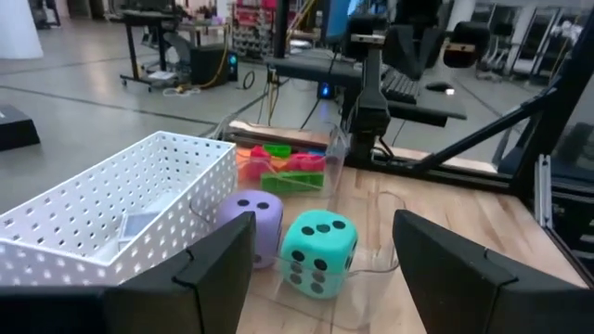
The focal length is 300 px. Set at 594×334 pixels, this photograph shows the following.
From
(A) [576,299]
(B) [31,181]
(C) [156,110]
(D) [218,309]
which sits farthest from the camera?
(C) [156,110]

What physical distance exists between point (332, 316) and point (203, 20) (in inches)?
201.82

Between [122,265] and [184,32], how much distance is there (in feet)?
17.107

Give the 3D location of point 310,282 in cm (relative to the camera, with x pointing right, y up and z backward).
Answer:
(1.3, -13.9, -37.0)

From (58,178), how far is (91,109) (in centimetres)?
158.1

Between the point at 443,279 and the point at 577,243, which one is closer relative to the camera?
the point at 443,279

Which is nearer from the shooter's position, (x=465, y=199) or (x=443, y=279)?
(x=443, y=279)

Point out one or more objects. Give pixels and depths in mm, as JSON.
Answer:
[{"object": "dice", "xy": [323, 224], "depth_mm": 387}]

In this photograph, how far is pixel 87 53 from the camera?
5.304 meters

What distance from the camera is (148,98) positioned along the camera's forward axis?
3.939 metres

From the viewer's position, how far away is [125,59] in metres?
5.346

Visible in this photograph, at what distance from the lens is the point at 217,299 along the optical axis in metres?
0.070

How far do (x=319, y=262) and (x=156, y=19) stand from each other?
15.307 ft

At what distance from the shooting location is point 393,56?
41.2 cm

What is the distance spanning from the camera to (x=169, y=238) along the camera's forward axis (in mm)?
330

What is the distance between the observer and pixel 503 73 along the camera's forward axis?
445.7 cm

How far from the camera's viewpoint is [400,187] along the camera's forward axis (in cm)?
65.8

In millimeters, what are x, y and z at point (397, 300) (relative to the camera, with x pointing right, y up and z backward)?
(128, -170, -391)
